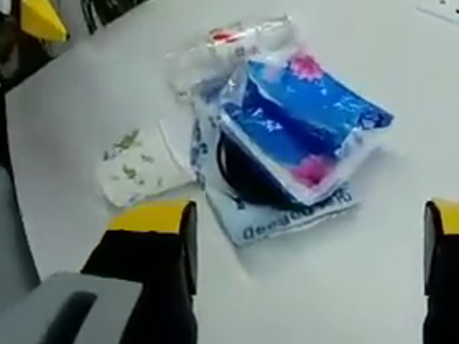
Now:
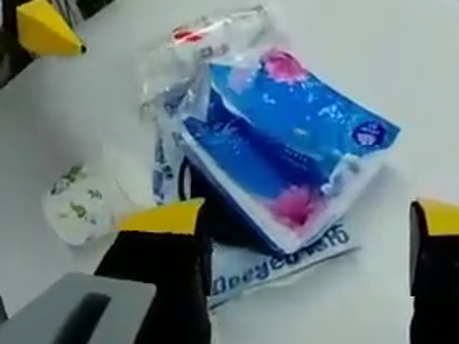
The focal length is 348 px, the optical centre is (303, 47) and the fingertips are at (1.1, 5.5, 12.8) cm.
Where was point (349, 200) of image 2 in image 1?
[353, 166]
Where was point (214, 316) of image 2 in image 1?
[241, 258]
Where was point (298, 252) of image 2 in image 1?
[313, 206]
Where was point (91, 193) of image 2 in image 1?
[143, 158]
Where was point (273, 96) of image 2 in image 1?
[295, 87]
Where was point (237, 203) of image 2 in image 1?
[267, 168]
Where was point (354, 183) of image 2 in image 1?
[358, 153]
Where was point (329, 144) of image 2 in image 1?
[341, 122]
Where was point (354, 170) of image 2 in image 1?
[359, 142]
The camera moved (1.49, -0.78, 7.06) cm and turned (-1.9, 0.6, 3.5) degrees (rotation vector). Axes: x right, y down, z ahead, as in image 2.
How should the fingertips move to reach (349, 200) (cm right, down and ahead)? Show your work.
In image 1: (353, 166)
Lens distortion: too large to triangulate
Depth by eye ~ 18.0 cm
Right of the camera ~ 2.6 cm
Down from the camera ~ 8.5 cm
From the fingertips = (right, down, depth) - fingertips = (2.6, 8.5, 18.0) - (1.1, 5.5, 12.8) = (1.5, 3.0, 5.2) cm
Is that point where the fingertips would close? no
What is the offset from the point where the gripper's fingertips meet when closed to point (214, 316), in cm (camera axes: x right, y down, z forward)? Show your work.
In image 1: (241, 258)
Lens distortion: too large to triangulate
Depth by eye ~ 16.5 cm
Right of the camera ~ -5.6 cm
Down from the camera ~ 17.0 cm
From the fingertips = (right, down, depth) - fingertips = (-5.6, 17.0, 16.5) - (1.1, 5.5, 12.8) = (-6.7, 11.5, 3.7) cm
Is that point where the fingertips would close? no
